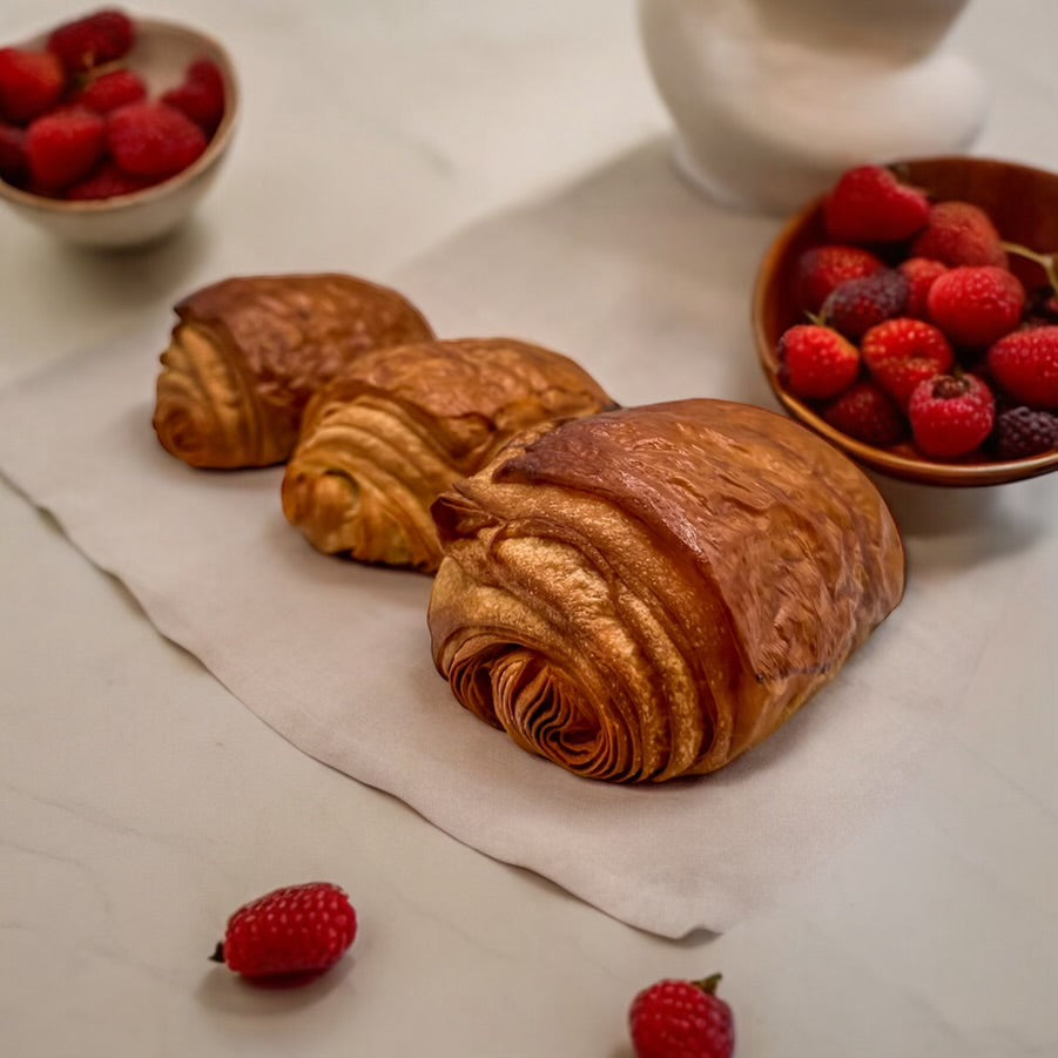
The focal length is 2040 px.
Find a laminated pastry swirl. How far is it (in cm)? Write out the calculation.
Location: (658, 584)
Endpoints: (432, 637), (897, 531)
Apparent size = √((897 − 432)² + (637 − 531)²) = 477 px
Real size ≈ 10.2 cm
Depth = focal length × real size / apparent size = 2040 × 10.2 / 477 = 43.6 cm
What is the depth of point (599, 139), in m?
0.677
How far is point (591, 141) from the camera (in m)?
0.677
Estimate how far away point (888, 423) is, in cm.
50.2
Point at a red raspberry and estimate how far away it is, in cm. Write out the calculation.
Location: (289, 932)
Endpoints: (213, 957), (355, 911)
Apparent size = √((355 − 213)² + (957 − 911)²) = 149 px
Real size ≈ 3.0 cm
Depth = focal length × real size / apparent size = 2040 × 3.0 / 149 = 41.1 cm
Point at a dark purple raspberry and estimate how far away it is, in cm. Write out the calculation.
Location: (866, 303)
Endpoints: (824, 322), (908, 283)
Apparent size = √((908 − 824)² + (322 − 283)²) = 93 px
Real size ≈ 2.3 cm
Depth = focal length × real size / apparent size = 2040 × 2.3 / 93 = 50.5 cm
